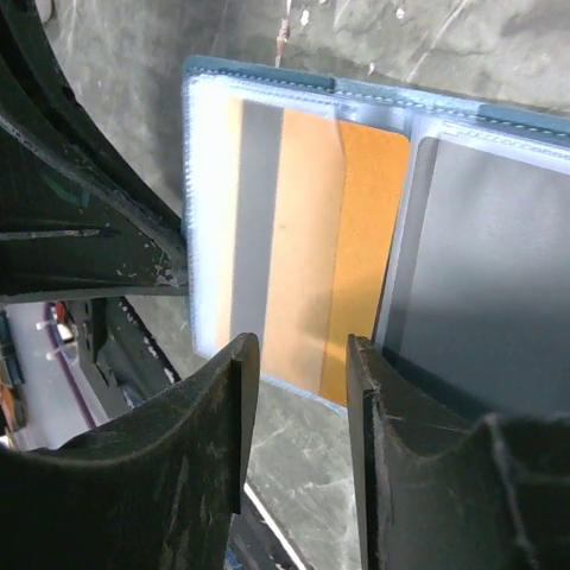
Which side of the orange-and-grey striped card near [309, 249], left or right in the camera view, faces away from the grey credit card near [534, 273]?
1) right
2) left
2
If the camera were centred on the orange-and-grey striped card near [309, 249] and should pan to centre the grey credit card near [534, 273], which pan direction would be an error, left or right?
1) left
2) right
1
